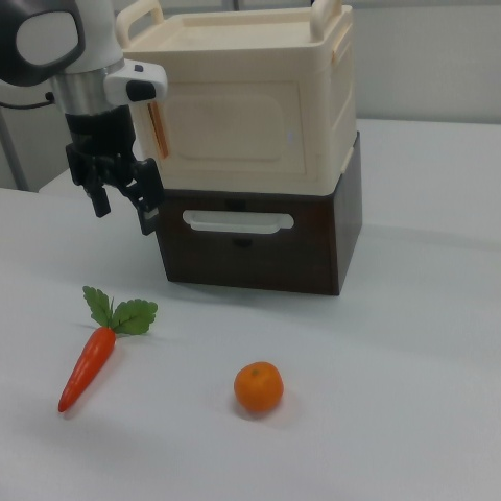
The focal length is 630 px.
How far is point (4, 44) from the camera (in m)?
0.593
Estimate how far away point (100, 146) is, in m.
0.744
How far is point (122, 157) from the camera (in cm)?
76.2
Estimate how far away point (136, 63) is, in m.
0.748
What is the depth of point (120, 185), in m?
0.777
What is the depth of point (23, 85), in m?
0.632
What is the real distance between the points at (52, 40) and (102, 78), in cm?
8.6
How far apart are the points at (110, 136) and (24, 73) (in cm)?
14.2
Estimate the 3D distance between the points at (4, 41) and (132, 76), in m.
0.153
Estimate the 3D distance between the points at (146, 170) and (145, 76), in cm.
10.9
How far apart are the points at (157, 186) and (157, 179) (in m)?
0.009
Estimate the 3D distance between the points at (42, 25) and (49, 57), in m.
0.031
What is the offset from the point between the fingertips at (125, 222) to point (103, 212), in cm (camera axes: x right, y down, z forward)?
-3.4, -1.5, 2.2
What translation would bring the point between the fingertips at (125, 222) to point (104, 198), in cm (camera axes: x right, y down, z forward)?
-3.2, -3.3, 1.7
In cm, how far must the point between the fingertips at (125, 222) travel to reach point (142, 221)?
5.5
